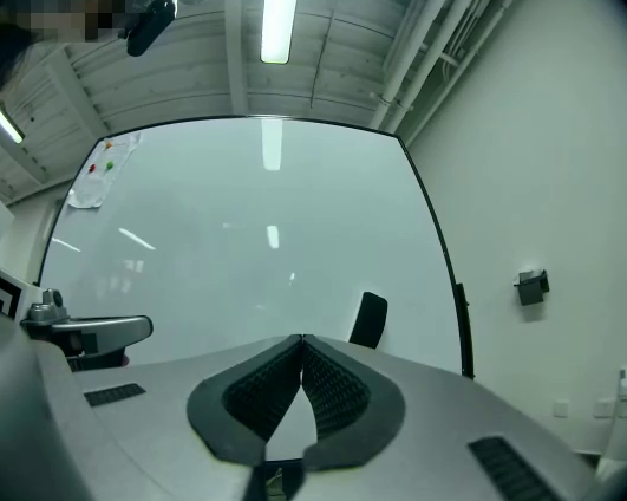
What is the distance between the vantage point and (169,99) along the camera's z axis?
1064 millimetres

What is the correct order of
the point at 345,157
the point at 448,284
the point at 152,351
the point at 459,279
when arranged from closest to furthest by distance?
the point at 152,351 → the point at 448,284 → the point at 345,157 → the point at 459,279

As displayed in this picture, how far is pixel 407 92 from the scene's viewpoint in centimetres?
105.9

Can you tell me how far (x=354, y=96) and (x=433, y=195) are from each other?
3.906 ft

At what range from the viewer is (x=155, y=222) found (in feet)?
1.02

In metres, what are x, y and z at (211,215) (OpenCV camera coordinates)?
(-0.217, -0.074, 0.344)

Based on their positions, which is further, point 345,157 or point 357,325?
point 345,157

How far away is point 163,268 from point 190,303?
0.09 metres

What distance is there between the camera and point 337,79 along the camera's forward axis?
1.22m

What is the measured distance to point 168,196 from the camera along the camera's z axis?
1.102ft

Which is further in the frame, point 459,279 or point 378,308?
point 459,279

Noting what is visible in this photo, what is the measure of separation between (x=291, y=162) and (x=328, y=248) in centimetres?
25.2

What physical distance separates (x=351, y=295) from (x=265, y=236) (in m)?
0.21

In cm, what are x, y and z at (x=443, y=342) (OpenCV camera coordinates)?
(31.2, 21.9, 35.2)

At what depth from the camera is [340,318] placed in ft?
1.08

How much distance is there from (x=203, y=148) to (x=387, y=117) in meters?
1.65

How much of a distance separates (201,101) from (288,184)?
5.803 feet

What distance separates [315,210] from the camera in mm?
399

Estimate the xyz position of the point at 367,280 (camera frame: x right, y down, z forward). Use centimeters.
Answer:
(11.4, 6.4, 36.8)

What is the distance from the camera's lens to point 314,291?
0.34 meters

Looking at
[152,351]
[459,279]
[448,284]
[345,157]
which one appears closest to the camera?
[152,351]

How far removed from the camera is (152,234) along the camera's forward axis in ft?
0.99

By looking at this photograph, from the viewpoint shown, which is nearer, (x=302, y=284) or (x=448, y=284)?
(x=302, y=284)
